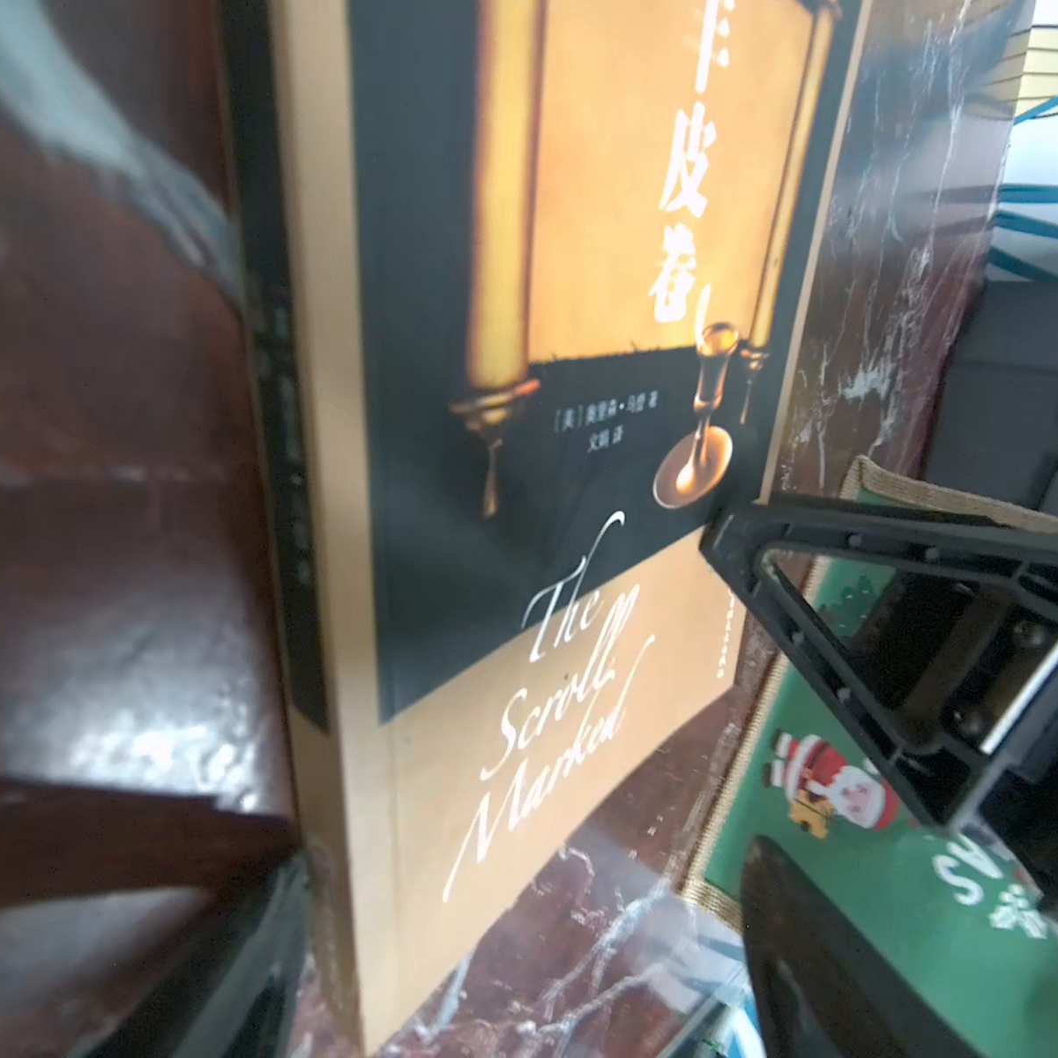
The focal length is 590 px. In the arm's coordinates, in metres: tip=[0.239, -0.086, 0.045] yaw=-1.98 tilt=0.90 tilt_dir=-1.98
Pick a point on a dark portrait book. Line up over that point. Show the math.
Dark portrait book: pixel (536, 182)
Spot straight below the gripper: (454, 806)
Offset right in the picture ≈ 0.019 m
Offset up in the picture ≈ 0.091 m
Picture right, in the arm's axes = (cos(yaw), sin(yaw)) = (cos(-1.98), sin(-1.98)) = (-0.398, -0.917)
Picture up, in the arm's axes = (-sin(yaw), cos(yaw)) = (0.917, -0.398)
Move = offset right × picture right + offset up × picture up = 0.019 × (-0.398, -0.917) + 0.091 × (0.917, -0.398) = (0.076, -0.054) m
New position = tip + move = (0.239, -0.086) + (0.076, -0.054) = (0.315, -0.140) m
Length of the move = √(0.076² + (-0.054)²) = 0.093 m
Lined up before moving (within 0.02 m)? 0.093 ≥ 0.02, so no
